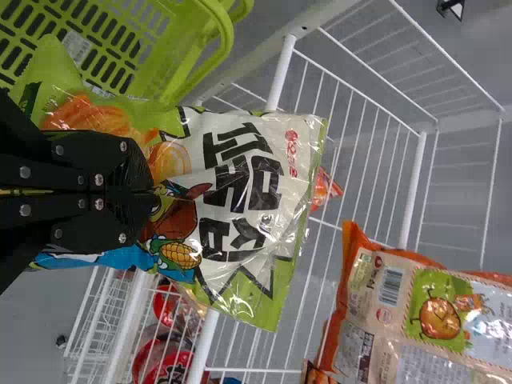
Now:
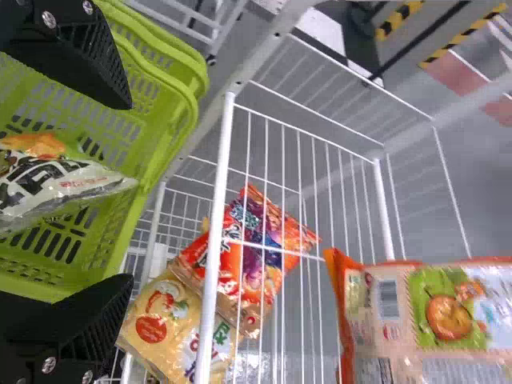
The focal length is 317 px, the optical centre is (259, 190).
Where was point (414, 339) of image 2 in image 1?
[402, 327]
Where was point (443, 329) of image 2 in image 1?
[431, 326]
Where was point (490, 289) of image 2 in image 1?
[488, 307]
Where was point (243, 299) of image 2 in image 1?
hidden
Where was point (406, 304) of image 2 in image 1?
[405, 296]
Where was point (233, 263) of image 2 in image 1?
hidden
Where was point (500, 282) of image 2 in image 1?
[500, 304]
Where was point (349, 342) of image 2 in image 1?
[342, 307]
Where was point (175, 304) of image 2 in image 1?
hidden
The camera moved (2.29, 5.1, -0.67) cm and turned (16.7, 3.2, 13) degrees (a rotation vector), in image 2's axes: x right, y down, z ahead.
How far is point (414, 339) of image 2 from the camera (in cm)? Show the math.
In image 1: (402, 327)
Lens distortion: small
Corrected for the turn = (402, 327) rotated by (-16.7, -3.2, -13) degrees = (446, 406)
Parallax in y = 406 - 339 = 67 px
Pixels from centre = 406 - 190 = 216 px
Depth = (focal length * move down - pixels from centre * move ahead) / parallax = (317 * 5.1 - 216 * (-0.67)) / 67 = (1616.7 - (-144.72)) / 67 = 1761.42 / 67 = 26.3 cm
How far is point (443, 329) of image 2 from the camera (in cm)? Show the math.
In image 1: (431, 326)
Lens distortion: small
Corrected for the turn = (431, 326) rotated by (-16.7, -3.2, -13) degrees = (476, 396)
Parallax in y = 396 - 329 = 67 px
Pixels from centre = 396 - 190 = 206 px
Depth = (focal length * move down - pixels from centre * move ahead) / parallax = (317 * 5.1 - 206 * (-0.67)) / 67 = (1616.7 - (-138.02)) / 67 = 1754.72 / 67 = 26.2 cm
